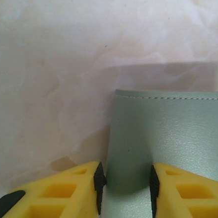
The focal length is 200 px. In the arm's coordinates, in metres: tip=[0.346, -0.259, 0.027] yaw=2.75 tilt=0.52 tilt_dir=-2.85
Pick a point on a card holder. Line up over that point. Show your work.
Card holder: at (177, 133)
Spot straight below the gripper: (126, 171)
Error right in the picture: about 0.022 m
Error up in the picture: about 0.019 m
Picture right, in the arm's axes = (cos(yaw), sin(yaw)) = (cos(2.75), sin(2.75)) = (-0.924, 0.382)
Picture up, in the arm's axes = (-sin(yaw), cos(yaw)) = (-0.382, -0.924)
Move = error right * picture right + error up * picture up = 0.022 * (-0.924, 0.382) + 0.019 * (-0.382, -0.924) = (-0.028, -0.009) m
Goal = tip + move = (0.346, -0.259) + (-0.028, -0.009) = (0.318, -0.268) m
Distance to move = sqrt((-0.028)^2 + (-0.009)^2) = 0.029 m
Lined up to begin with (within 0.02 m)? 0.029 >= 0.02, so no
